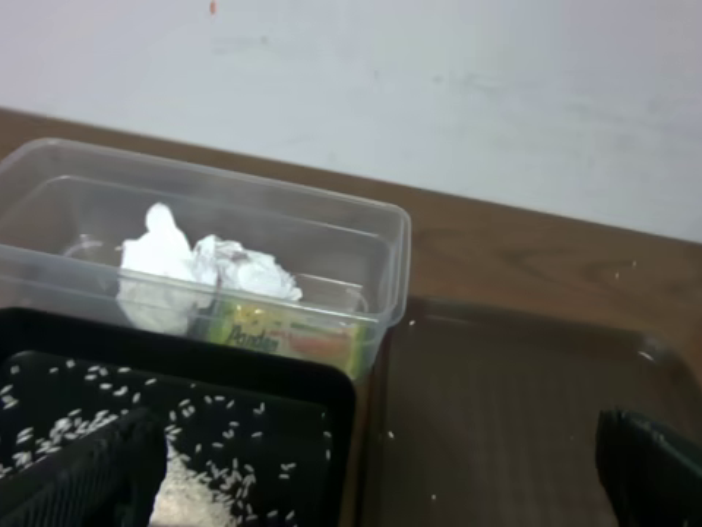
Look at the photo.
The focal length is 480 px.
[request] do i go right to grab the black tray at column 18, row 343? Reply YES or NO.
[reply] NO
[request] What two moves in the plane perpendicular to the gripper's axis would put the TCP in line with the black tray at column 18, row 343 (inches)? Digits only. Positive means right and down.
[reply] (-10.4, 5.2)
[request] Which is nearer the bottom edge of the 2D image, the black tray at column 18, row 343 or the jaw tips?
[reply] the jaw tips
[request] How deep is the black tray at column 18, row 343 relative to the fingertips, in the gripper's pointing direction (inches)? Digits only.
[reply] 8.4
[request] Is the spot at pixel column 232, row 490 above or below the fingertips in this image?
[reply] below
